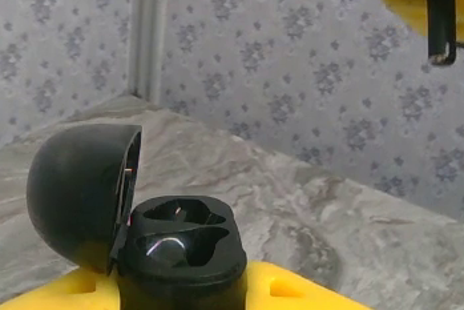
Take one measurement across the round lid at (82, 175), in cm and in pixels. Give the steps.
True size: about 2.2 cm
Endpoints: (68, 259), (91, 123)
Size in the image = sqrt((91 - 68)^2 + (259 - 123)^2) = 138 px
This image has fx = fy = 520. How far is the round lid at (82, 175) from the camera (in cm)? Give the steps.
Distance from the camera = focal length * true size / size in the image = 520 * 2.2 / 138 = 8.3 cm
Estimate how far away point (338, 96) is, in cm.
71.0
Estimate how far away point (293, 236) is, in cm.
54.5
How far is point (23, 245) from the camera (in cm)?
49.6
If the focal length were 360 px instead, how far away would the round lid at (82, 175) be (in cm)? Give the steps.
Distance from the camera = focal length * true size / size in the image = 360 * 2.2 / 138 = 5.7 cm
